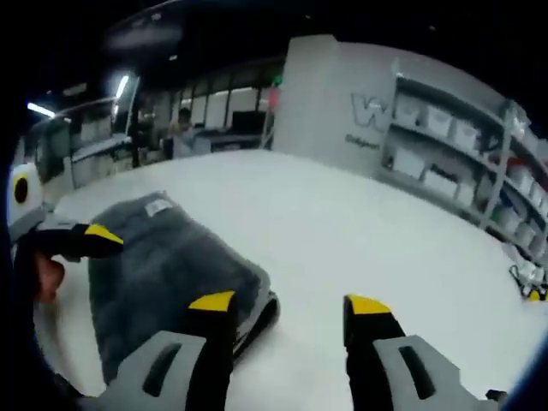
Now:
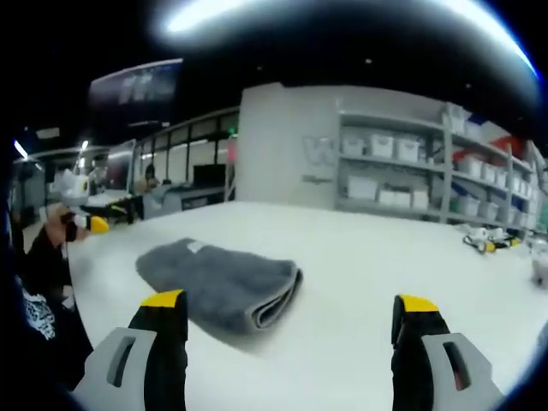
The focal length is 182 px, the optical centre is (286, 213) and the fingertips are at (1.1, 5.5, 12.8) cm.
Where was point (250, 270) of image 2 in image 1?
[197, 264]
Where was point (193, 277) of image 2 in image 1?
[130, 251]
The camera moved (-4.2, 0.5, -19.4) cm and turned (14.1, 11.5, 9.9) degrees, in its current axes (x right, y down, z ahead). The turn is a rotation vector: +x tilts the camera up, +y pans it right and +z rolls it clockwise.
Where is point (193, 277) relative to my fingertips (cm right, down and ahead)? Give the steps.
Match in image 1: (130, 251)
Lens distortion: too large to triangulate
Depth ≈ 27.5 cm
Right of the camera ≈ -16.2 cm
Down from the camera ≈ 11.3 cm
Offset = (right, down, depth) − fingertips = (-16.2, 11.3, 27.5) − (1.1, 5.5, 12.8) = (-17.3, 5.8, 14.7) cm
Is that point where the fingertips would close? no
